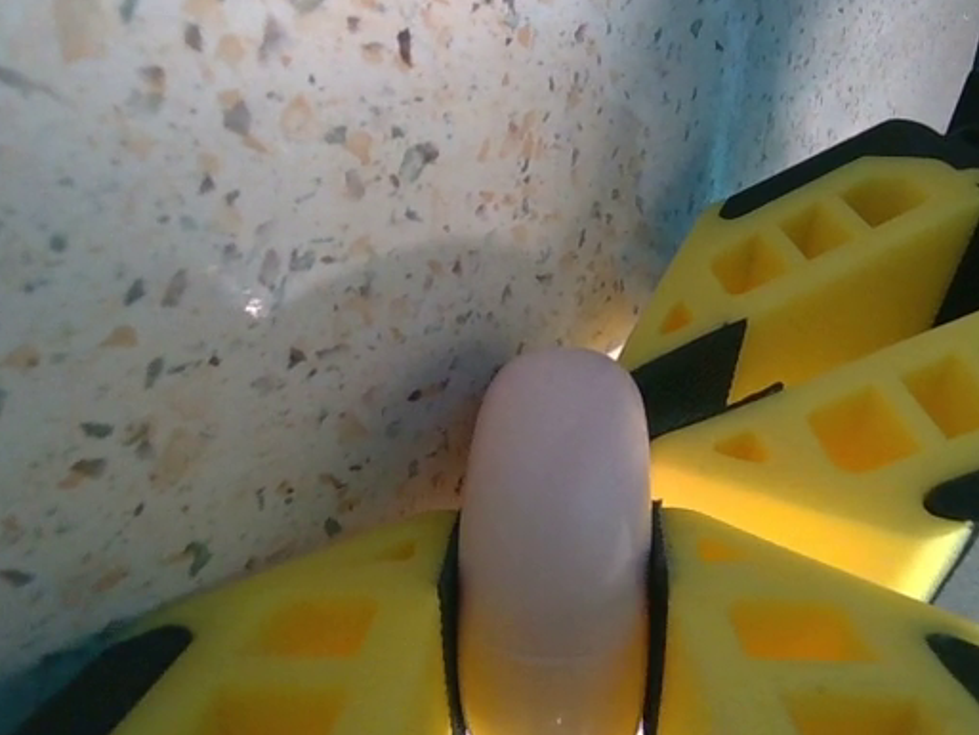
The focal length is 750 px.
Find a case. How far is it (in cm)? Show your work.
Location: (554, 432)
Endpoints: (460, 542), (649, 542)
Size in pixels = 649 - 460 = 189 px
Physical size ≈ 1.9 cm
Depth = focal length × physical size / size in pixels = 750 × 1.9 / 189 = 7.5 cm
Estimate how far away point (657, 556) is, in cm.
7.6
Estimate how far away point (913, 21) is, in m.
0.299
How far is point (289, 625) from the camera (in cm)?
6.7
